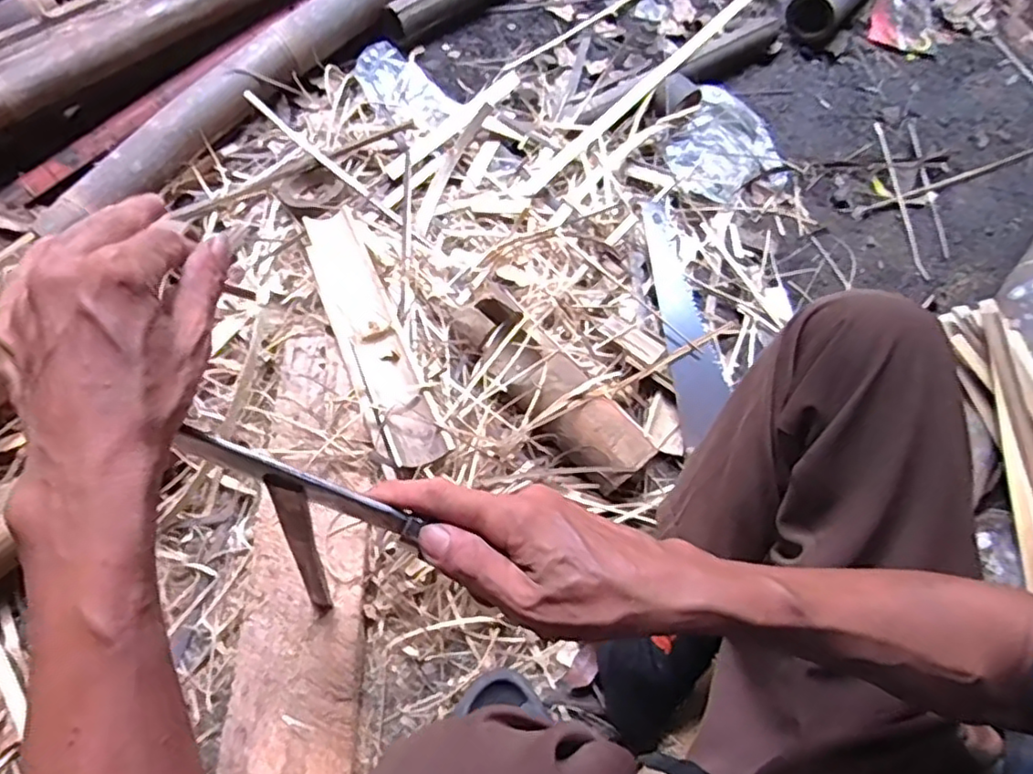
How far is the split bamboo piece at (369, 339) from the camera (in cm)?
78.5
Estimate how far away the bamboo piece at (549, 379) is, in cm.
77.4
